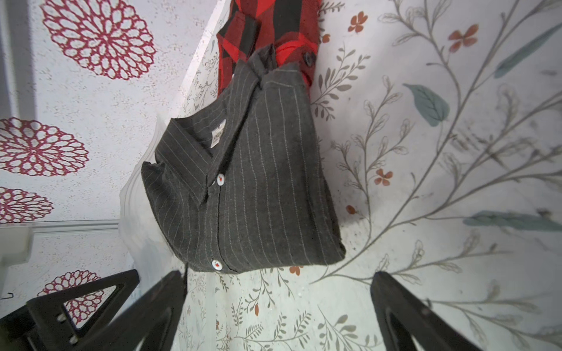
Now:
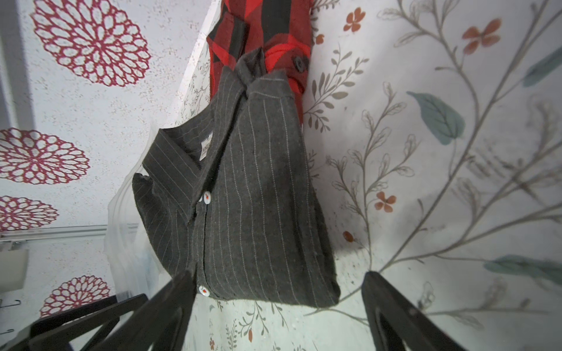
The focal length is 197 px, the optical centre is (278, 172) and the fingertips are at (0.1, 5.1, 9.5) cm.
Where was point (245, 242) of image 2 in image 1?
[260, 213]
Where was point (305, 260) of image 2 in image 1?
[315, 224]
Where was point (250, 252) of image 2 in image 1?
[265, 221]
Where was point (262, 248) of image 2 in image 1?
[276, 216]
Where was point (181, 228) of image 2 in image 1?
[192, 210]
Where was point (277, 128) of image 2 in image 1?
[290, 113]
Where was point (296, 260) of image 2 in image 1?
[308, 224]
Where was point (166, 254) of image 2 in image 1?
[177, 235]
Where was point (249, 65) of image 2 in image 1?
[263, 59]
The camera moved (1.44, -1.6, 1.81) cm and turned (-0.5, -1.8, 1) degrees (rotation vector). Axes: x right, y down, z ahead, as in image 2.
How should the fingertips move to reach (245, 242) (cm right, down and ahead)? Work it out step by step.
Same point in image 1: (260, 213)
Lens distortion: small
With the camera's turn undone = (260, 213) rotated by (0.5, 1.8, -1) degrees = (267, 211)
Disparity in y = 211 − 242 = -31 px
Pixels from centre = 211 − 172 = 39 px
Depth = (focal length × move down − pixels from centre × move ahead) / disparity = (197 × (-1.6) − 39 × 1.81) / (-31) = (-315.2 − 70.59) / (-31) = -385.79 / (-31) = 12.4 cm
Right of the camera ≈ -2.1 cm
Down from the camera ≈ 4.2 cm
From the fingertips = (right, down, depth) − fingertips = (-2.1, 4.2, 12.4) − (0.1, 5.1, 9.5) = (-2.2, -0.9, 2.9) cm
Between the fingers? no
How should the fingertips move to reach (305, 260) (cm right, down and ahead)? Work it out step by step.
Same point in image 1: (315, 224)
Lens distortion: small
With the camera's turn undone = (315, 224) rotated by (0.5, 1.8, -1) degrees = (322, 222)
Disparity in y = 222 − 260 = -38 px
Pixels from centre = 222 − 172 = 50 px
Depth = (focal length × move down − pixels from centre × move ahead) / disparity = (197 × (-1.6) − 50 × 1.81) / (-38) = (-315.2 − 90.5) / (-38) = -405.7 / (-38) = 10.7 cm
Right of the camera ≈ 1.5 cm
Down from the camera ≈ 4.5 cm
From the fingertips = (right, down, depth) − fingertips = (1.5, 4.5, 10.7) − (0.1, 5.1, 9.5) = (1.4, -0.6, 1.2) cm
Between the fingers? maybe
